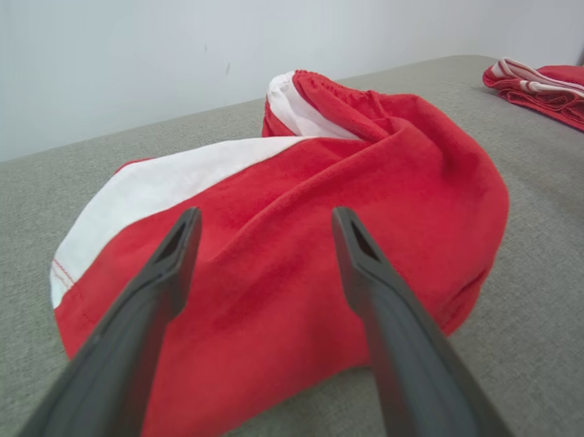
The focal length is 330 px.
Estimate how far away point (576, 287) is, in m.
0.170
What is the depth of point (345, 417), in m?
0.126
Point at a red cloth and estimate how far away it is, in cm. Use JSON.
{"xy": [264, 334], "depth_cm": 13.1}
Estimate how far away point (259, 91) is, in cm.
55.9
